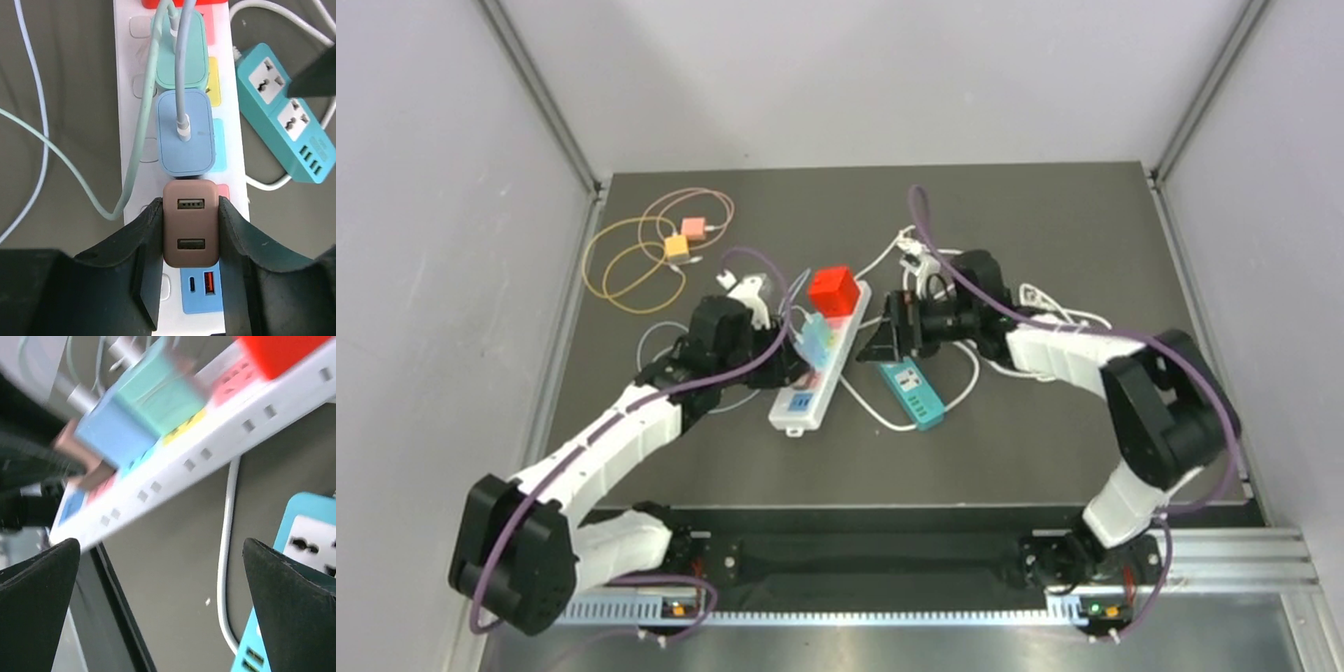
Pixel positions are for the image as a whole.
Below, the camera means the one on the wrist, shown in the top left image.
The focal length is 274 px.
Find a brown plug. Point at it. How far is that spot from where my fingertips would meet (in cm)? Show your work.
Where the fingertips would meet: pixel (191, 203), depth ≈ 14.9 cm
Brown plug: pixel (190, 224), depth ≈ 12.5 cm
Forward = object depth - fingertip depth = 12.5 - 14.9 = -2.4 cm
Right of the fingertips ≈ 0.0 cm
Down from the fingertips ≈ 0.6 cm
Distance = √(forward² + right² + down²) = √((-2.4)² + 0.0² + 0.6²) = 2.5 cm
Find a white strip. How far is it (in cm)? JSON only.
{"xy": [122, 129], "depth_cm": 16.5}
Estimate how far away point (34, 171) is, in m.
0.205
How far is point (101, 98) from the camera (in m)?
0.222
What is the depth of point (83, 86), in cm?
21.5
